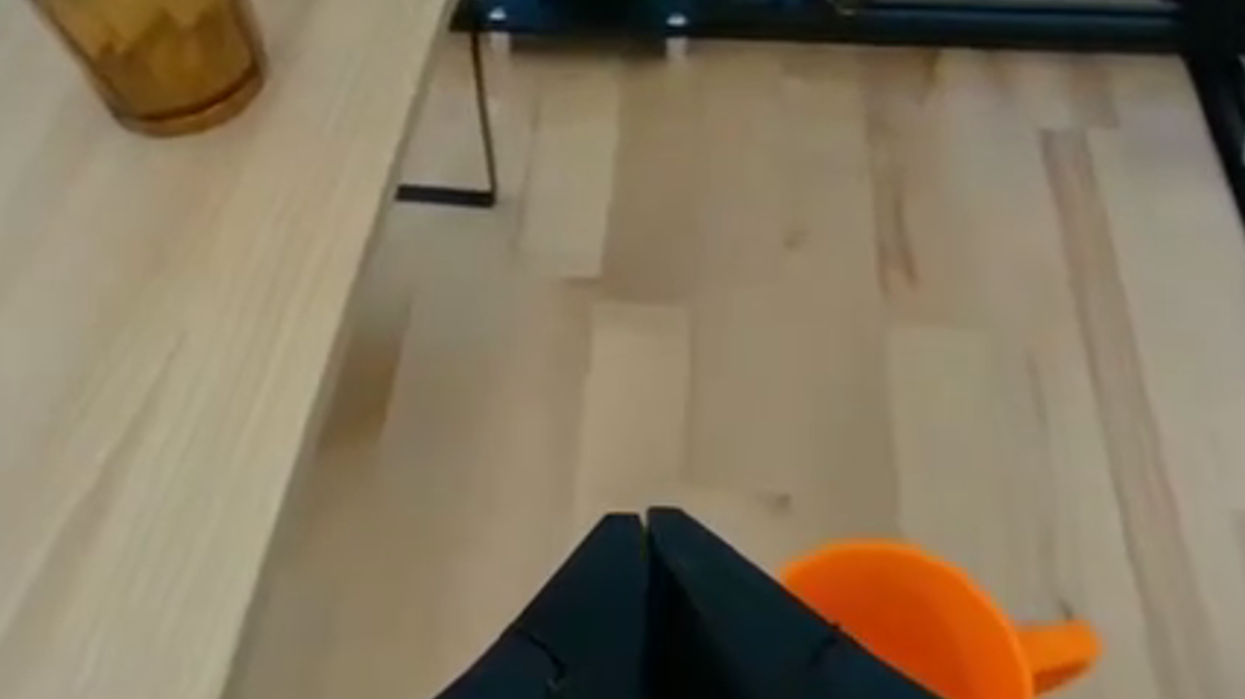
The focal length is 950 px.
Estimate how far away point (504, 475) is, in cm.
42.4
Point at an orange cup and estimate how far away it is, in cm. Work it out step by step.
Position in the image: (886, 592)
Edge pixels: (821, 550), (1060, 687)
Apparent size = √((1060 − 821)² + (687 − 550)²) = 275 px
Physical size ≈ 9.1 cm
Distance from the camera = focal length × physical size / apparent size = 950 × 9.1 / 275 = 31.4 cm
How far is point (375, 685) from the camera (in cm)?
37.7
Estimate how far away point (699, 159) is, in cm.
52.0
